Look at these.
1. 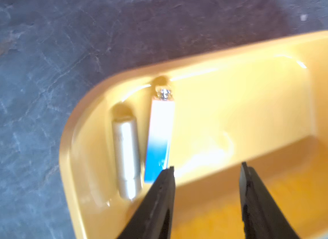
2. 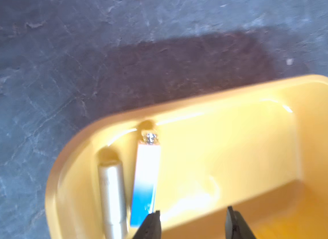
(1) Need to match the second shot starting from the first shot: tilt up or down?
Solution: up
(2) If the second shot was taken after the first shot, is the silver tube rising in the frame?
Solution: no
